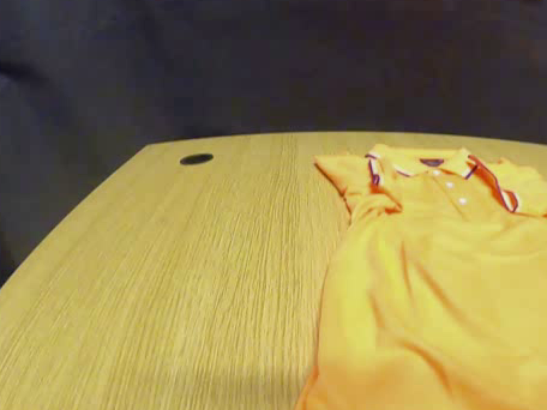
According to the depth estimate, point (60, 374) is 0.23m from the camera.
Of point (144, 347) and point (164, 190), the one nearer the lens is point (144, 347).
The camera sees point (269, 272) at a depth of 0.32m.
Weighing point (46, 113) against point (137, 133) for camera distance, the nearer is point (46, 113).
